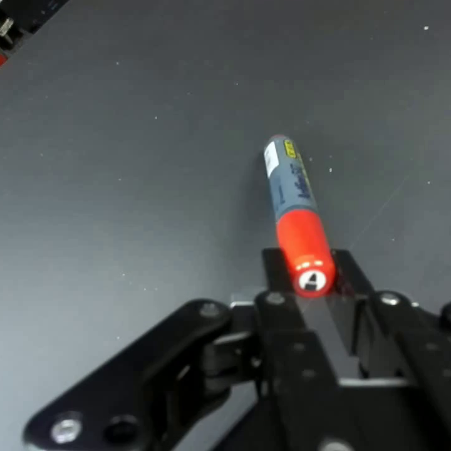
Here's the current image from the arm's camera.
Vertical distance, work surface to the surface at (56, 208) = 0 mm
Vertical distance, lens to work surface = 242 mm
